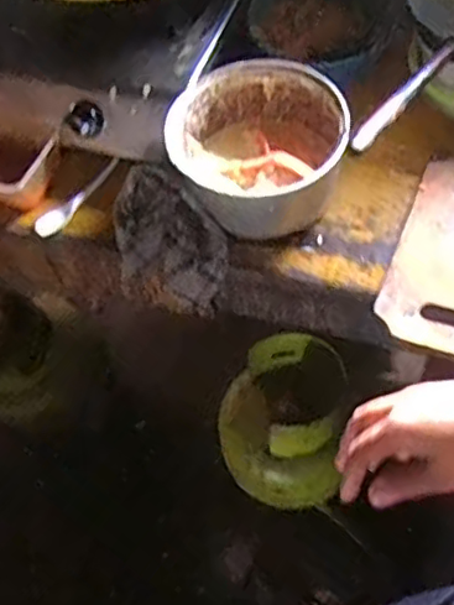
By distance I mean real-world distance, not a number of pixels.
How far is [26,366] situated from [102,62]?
65.8 centimetres

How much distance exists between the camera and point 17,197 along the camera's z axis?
93.8 centimetres

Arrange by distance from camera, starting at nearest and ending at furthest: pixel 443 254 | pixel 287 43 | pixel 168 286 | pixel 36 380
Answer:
pixel 443 254 < pixel 168 286 < pixel 287 43 < pixel 36 380

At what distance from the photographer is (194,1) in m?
0.899

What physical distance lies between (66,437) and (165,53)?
0.793 metres

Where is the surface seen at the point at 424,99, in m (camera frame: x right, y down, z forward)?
(0.253, -0.259, 0.897)

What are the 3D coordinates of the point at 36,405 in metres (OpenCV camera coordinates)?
(-0.358, 0.193, 1.374)

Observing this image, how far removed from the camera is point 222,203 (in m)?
0.845

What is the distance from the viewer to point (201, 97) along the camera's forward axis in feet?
2.887

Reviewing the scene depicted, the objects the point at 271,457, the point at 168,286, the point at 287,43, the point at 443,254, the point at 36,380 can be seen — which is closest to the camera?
the point at 443,254

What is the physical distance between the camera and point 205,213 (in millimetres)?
842

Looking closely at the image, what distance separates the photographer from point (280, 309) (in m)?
0.909

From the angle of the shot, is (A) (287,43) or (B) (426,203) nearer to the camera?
(B) (426,203)

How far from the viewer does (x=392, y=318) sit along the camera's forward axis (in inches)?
30.16

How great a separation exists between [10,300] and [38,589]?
1.818 ft

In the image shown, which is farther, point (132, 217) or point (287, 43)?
point (287, 43)

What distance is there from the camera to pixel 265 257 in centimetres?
85.0

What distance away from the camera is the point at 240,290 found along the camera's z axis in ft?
2.951

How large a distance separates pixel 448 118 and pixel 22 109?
1.826ft

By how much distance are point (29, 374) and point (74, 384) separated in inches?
3.38

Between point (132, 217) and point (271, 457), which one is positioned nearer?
point (132, 217)

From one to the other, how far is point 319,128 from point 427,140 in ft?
0.462

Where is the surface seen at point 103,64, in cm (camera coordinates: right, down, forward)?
(-15.7, -30.3, 91.7)
